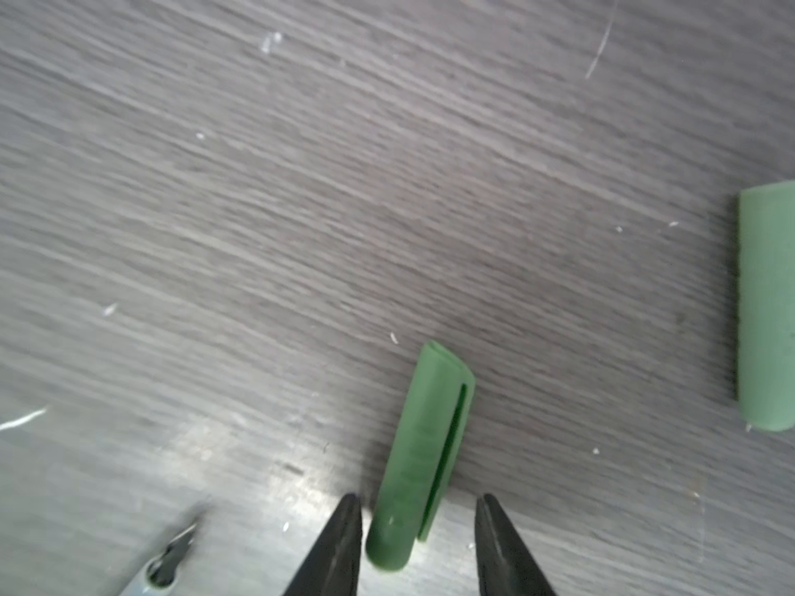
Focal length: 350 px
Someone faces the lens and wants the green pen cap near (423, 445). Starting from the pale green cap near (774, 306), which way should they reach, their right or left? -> Right
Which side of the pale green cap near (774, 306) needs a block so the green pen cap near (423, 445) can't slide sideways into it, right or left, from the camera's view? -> Left
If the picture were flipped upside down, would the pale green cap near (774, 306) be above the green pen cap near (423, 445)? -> No
